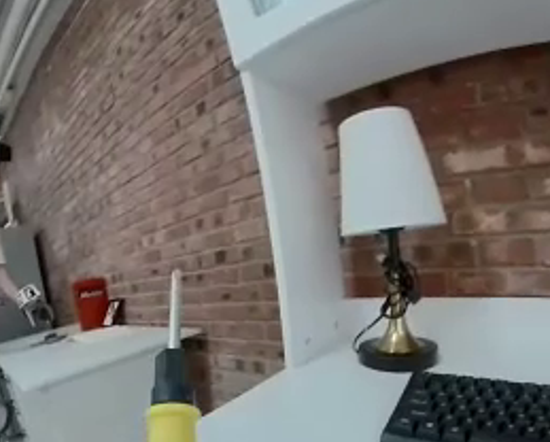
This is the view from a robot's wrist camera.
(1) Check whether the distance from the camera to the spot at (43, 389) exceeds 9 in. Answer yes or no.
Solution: Yes
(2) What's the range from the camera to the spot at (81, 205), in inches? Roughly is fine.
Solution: 61
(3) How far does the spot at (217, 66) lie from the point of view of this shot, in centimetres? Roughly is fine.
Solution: 101
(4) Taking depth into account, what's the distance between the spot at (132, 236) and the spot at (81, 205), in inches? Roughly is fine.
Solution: 20
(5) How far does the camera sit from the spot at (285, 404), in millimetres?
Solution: 376
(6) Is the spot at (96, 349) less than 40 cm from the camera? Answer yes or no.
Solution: No
